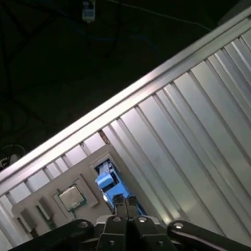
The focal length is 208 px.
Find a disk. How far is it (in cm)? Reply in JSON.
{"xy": [104, 180], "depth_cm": 21.0}
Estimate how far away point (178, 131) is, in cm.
37.7
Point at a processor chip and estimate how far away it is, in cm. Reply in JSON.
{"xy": [72, 198], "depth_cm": 34.6}
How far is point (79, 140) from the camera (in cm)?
36.9
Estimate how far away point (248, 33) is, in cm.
38.8
